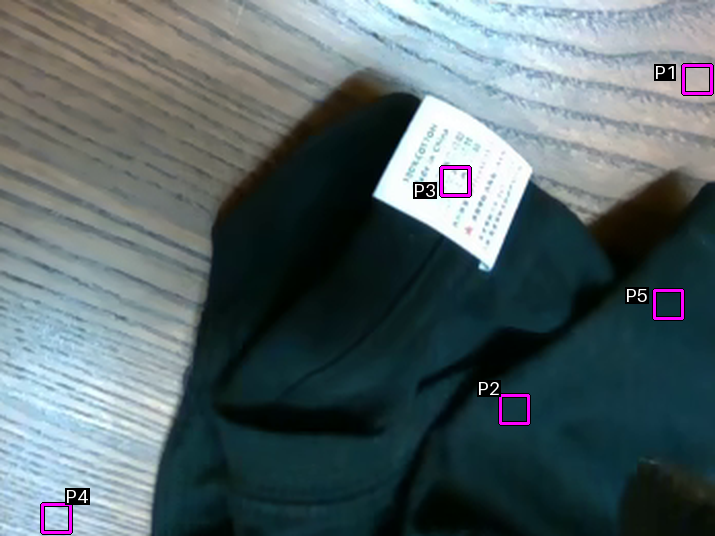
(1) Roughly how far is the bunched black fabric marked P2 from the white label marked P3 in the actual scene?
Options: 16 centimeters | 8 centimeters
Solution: 8 centimeters
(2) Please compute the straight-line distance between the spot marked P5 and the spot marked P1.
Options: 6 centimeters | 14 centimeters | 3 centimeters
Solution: 6 centimeters
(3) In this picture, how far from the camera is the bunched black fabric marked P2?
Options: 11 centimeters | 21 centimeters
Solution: 21 centimeters
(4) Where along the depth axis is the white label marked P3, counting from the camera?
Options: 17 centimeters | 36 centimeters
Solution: 17 centimeters
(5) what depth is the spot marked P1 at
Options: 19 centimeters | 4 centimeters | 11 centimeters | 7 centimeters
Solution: 19 centimeters
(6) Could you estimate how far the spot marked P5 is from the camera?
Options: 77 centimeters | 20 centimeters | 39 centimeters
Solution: 20 centimeters
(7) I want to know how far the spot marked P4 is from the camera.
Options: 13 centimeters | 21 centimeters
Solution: 21 centimeters
